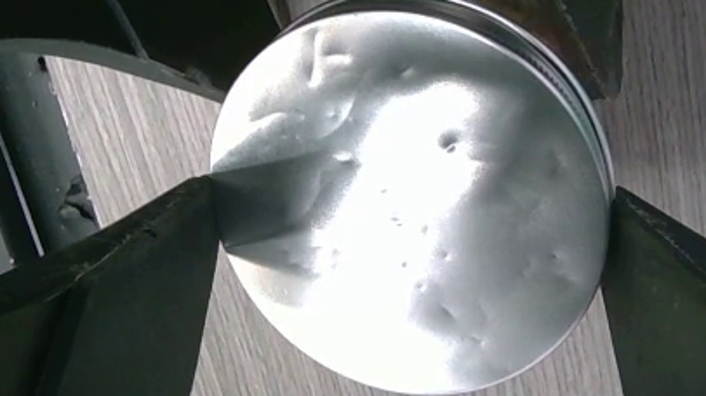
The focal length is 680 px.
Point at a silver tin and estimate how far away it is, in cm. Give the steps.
Position in the image: (411, 160)
Endpoints: (270, 46), (563, 338)
Apparent size = √((563 - 270)² + (338 - 46)²) = 414 px
True size ≈ 7.9 cm
Depth = focal length · true size / apparent size = 680 · 7.9 / 414 = 13.0 cm
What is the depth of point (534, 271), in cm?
12.8
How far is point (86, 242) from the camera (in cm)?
10.4
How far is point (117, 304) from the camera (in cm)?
9.8
